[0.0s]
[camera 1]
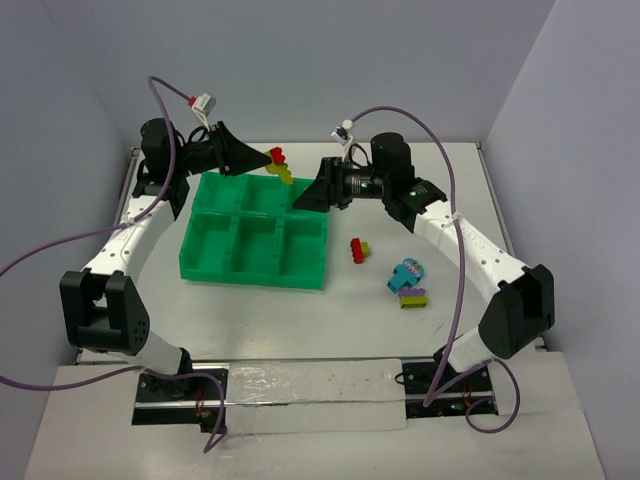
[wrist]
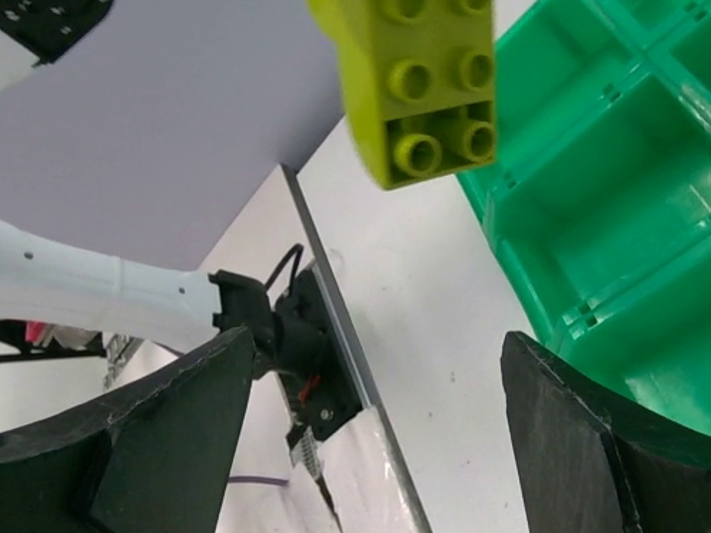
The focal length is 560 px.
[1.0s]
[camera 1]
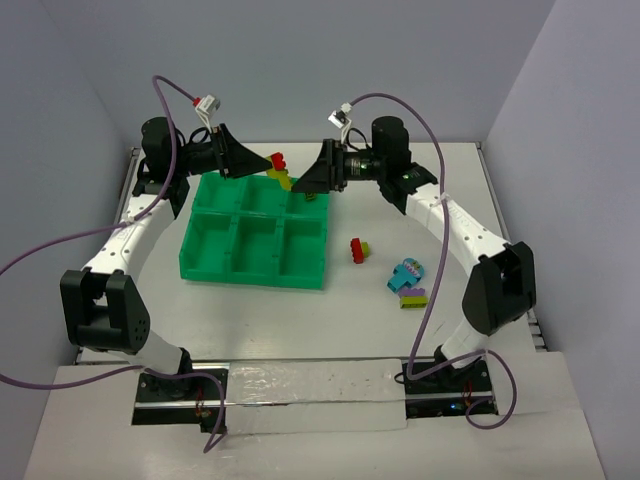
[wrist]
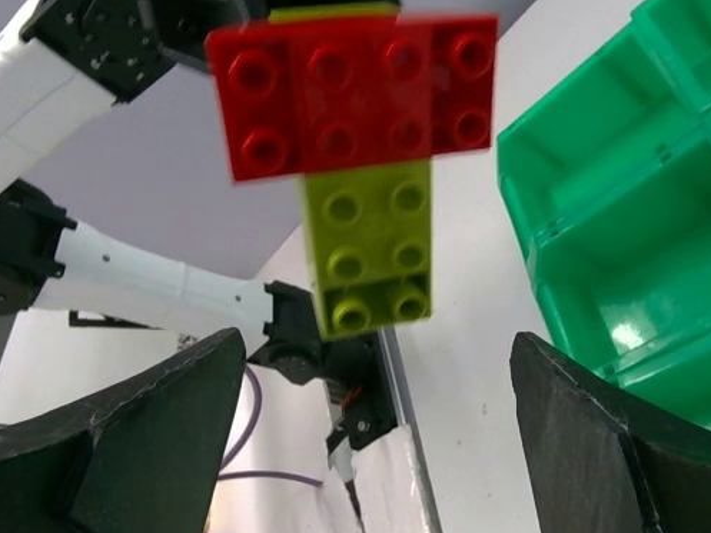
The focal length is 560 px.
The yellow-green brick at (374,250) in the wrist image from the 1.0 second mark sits 143 millimeters from the camera.
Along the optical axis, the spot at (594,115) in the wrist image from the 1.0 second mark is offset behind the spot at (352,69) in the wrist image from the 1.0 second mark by 340 millimeters.
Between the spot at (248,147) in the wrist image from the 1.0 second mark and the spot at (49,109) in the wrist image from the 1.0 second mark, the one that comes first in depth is the spot at (248,147) in the wrist image from the 1.0 second mark.
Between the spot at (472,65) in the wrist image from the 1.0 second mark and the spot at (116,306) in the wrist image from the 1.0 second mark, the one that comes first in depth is the spot at (472,65) in the wrist image from the 1.0 second mark.
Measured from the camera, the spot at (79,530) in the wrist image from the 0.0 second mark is 72 millimeters away.
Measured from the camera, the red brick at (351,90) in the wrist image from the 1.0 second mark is 121 millimeters away.
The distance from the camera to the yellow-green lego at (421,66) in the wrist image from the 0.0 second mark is 117 millimeters.
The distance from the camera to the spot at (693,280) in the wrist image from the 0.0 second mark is 304 millimeters.
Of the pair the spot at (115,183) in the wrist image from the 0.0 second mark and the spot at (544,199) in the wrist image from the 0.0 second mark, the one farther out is the spot at (115,183) in the wrist image from the 0.0 second mark.
